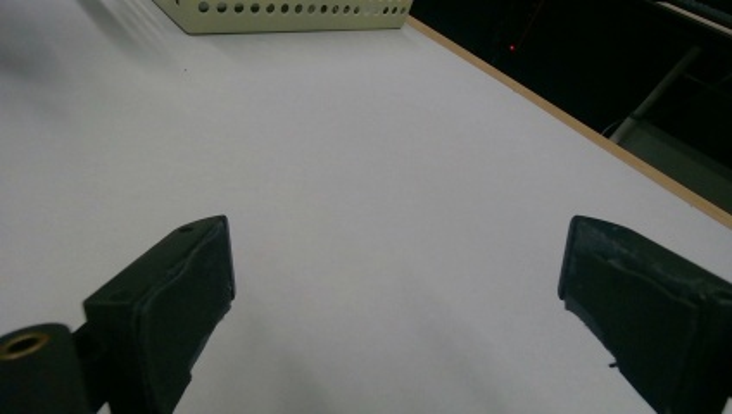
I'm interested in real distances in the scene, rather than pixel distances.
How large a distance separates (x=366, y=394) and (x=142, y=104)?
20.5cm

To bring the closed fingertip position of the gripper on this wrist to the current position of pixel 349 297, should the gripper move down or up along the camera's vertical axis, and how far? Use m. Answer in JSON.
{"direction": "down", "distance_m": 0.035}

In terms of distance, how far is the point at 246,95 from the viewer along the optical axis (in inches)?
10.29

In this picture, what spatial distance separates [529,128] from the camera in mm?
358

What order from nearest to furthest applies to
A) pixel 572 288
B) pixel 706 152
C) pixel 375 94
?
pixel 572 288
pixel 375 94
pixel 706 152

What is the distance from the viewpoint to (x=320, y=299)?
6.49 inches

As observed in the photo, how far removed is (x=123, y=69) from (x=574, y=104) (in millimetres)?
1832

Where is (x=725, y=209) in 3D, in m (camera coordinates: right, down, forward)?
(1.314, 0.010, 1.360)

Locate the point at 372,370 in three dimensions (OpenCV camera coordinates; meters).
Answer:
(0.003, 0.065, 0.149)

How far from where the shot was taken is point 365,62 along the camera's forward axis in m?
0.36

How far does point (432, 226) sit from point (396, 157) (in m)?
0.06

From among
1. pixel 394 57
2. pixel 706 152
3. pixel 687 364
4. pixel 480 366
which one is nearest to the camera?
pixel 687 364

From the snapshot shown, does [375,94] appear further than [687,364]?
Yes

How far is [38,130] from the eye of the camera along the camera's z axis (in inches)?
7.34

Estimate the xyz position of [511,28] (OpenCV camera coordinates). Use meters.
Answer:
(0.689, -0.839, 1.754)

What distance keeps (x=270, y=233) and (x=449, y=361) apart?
101 millimetres

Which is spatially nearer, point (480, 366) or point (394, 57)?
point (480, 366)

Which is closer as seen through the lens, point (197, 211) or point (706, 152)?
point (197, 211)

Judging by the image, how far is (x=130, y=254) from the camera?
0.506 ft

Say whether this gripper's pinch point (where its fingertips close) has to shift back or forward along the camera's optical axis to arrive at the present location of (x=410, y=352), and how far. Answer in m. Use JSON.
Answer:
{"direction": "forward", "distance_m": 0.047}

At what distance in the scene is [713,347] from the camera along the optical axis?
0.06m

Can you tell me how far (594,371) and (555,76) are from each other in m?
1.85

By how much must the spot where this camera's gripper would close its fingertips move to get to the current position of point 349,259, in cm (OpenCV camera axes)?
(-1.7, 1.9, 7.3)

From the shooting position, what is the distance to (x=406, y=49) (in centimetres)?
41.8

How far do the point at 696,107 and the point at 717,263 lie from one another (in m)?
1.50

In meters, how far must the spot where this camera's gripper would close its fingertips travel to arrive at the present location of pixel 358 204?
0.10

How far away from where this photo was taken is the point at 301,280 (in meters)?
0.17
